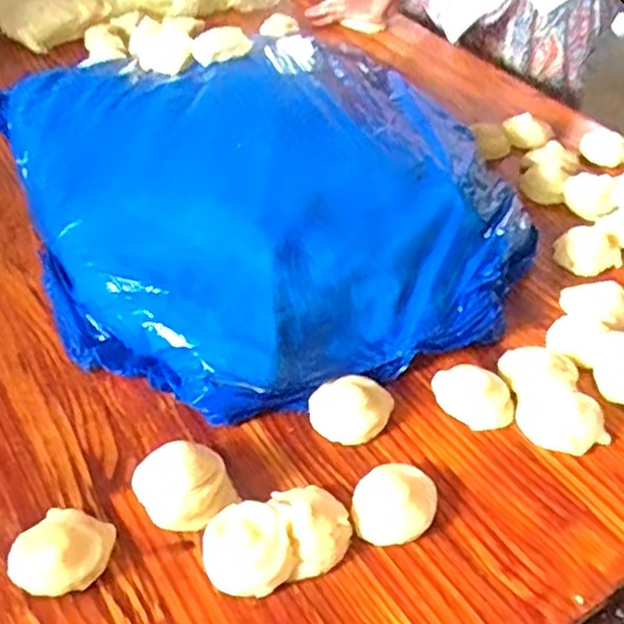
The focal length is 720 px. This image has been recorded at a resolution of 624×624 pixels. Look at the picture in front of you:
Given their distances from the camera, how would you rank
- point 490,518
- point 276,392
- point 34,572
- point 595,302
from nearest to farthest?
point 34,572, point 490,518, point 276,392, point 595,302

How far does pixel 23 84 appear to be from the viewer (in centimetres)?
121.3

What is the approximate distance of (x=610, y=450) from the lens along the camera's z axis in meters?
0.744

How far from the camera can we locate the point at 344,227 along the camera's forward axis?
2.783 ft

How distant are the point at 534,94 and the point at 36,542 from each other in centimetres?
112.9

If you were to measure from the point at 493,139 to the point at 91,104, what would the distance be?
63.0cm

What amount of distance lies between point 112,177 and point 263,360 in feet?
1.206

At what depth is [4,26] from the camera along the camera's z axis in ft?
5.371

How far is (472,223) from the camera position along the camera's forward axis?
876 millimetres

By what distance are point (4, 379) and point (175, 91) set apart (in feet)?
1.574

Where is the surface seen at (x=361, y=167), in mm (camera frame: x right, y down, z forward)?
(62, -181, 906)

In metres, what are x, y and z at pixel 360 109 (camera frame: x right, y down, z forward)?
(0.070, -0.295, 1.052)

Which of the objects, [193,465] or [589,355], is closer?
[193,465]

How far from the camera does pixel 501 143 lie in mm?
1172

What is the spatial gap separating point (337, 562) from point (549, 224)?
2.075ft

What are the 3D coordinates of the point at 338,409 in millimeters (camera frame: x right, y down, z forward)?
(27, 102, 752)

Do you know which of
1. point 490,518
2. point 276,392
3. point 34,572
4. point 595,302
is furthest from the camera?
point 595,302

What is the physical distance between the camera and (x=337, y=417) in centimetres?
75.0

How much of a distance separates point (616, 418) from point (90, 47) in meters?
1.198

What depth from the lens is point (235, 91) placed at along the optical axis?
1.048 m

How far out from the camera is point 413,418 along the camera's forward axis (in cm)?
76.6

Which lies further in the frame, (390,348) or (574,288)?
(574,288)
